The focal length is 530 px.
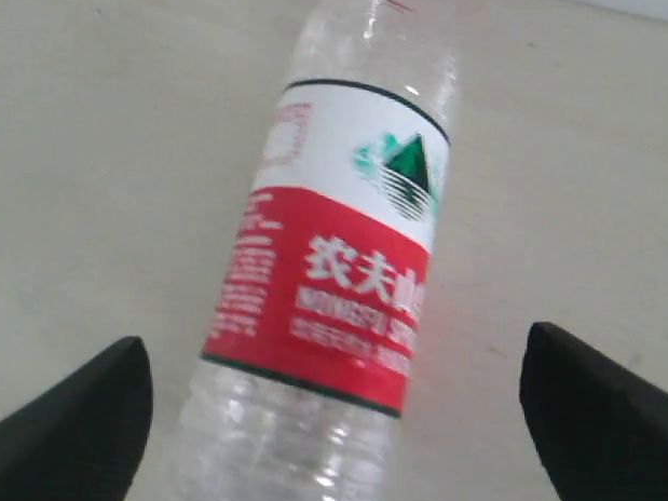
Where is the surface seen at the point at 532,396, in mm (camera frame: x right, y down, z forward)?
(36, 26, 98)

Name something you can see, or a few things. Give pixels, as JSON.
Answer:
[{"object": "bottle", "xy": [344, 279]}]

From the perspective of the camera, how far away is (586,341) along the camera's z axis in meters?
0.183

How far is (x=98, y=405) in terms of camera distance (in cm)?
8.6

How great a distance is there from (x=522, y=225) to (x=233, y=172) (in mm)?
121

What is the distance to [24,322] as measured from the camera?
0.228 m

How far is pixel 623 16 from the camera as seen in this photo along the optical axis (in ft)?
0.709

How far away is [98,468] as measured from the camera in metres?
0.081

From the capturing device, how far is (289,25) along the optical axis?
0.813 ft

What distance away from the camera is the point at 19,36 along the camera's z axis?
0.280 meters

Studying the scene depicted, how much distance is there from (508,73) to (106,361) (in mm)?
189

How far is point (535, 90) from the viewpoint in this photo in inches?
8.43

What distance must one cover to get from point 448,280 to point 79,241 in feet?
0.522

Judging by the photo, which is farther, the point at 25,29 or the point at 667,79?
the point at 25,29

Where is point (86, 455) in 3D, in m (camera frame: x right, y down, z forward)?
(-0.035, 0.029, 0.078)

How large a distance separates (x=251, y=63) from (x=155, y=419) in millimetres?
186

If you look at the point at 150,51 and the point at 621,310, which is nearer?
the point at 621,310
